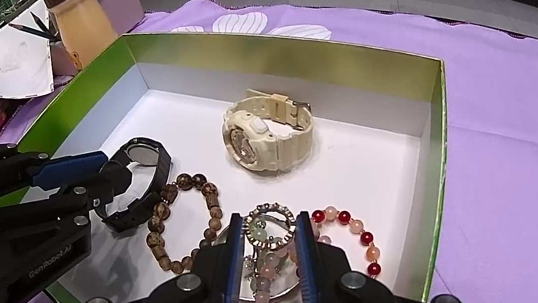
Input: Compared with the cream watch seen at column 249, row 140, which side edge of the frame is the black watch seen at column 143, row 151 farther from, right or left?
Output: right
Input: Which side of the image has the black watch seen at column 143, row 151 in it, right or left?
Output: left
